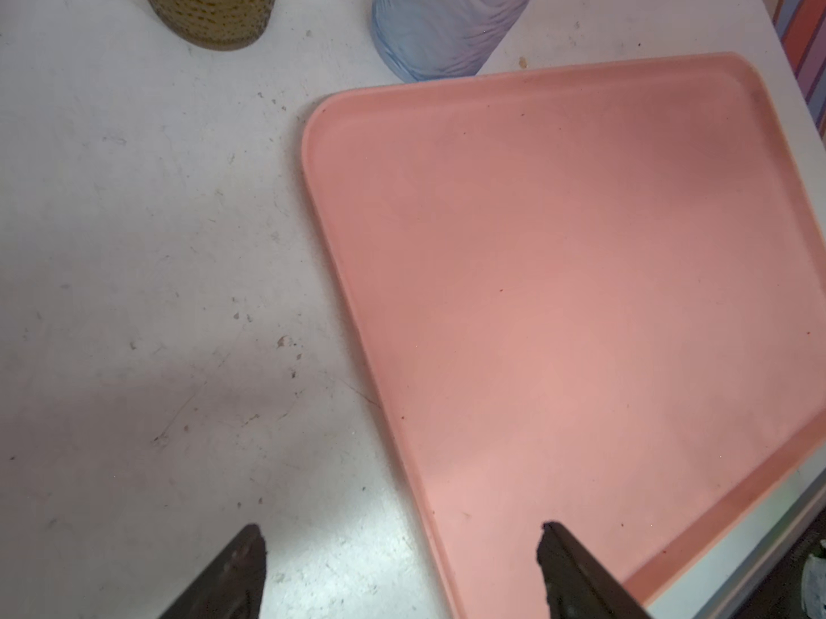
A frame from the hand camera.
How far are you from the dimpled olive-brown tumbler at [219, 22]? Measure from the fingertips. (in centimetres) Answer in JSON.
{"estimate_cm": 19.6}

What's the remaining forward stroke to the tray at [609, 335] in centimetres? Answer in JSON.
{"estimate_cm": 13.5}

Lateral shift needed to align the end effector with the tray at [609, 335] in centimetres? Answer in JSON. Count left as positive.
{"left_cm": -12.1}

